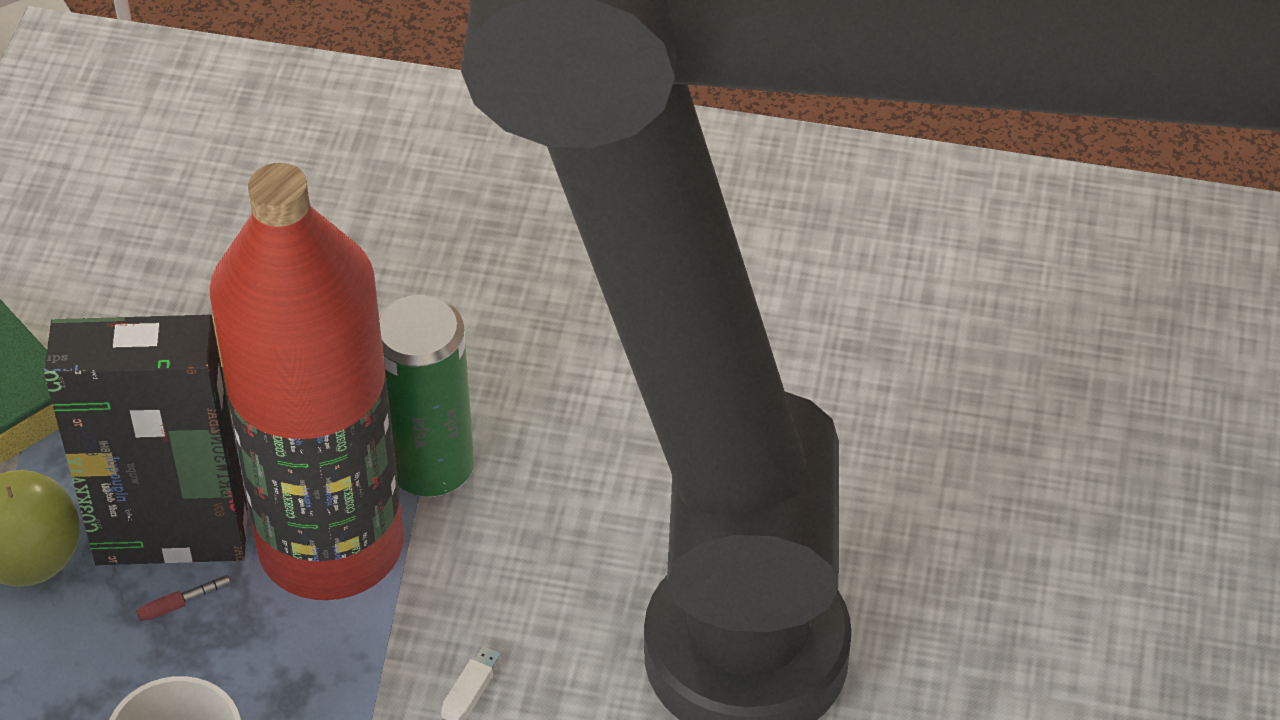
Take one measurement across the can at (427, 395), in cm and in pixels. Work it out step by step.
Actual size: about 4.6 cm
Opposite edges: (389, 400), (468, 391)
Size in pixels = sqrt((468 - 389)^2 + (400 - 391)^2) = 80 px
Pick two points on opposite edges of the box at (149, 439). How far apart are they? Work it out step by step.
Actual size: about 9.4 cm
Opposite edges: (66, 455), (231, 424)
Size in pixels = sqrt((231 - 66)^2 + (455 - 424)^2) = 168 px
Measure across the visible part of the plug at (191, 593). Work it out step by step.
Actual size: about 5.7 cm
Opposite edges: (138, 615), (229, 579)
Size in pixels = sqrt((229 - 138)^2 + (615 - 579)^2) = 98 px
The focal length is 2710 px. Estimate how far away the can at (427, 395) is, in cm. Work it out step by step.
Distance = focal length * actual size / size in pixels = 2710 * 4.6 / 80 = 155.8 cm
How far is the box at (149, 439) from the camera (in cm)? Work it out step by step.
Distance = focal length * actual size / size in pixels = 2710 * 9.4 / 168 = 151.6 cm
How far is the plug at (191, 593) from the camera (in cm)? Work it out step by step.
Distance = focal length * actual size / size in pixels = 2710 * 5.7 / 98 = 157.6 cm
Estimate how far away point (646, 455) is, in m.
1.67
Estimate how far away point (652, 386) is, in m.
1.34
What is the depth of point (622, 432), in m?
1.68
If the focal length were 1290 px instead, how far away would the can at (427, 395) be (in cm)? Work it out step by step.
Distance = focal length * actual size / size in pixels = 1290 * 4.6 / 80 = 74.2 cm
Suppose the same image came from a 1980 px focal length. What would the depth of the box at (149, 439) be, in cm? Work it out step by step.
Distance = focal length * actual size / size in pixels = 1980 * 9.4 / 168 = 110.8 cm
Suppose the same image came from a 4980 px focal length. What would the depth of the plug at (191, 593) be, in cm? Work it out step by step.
Distance = focal length * actual size / size in pixels = 4980 * 5.7 / 98 = 289.7 cm
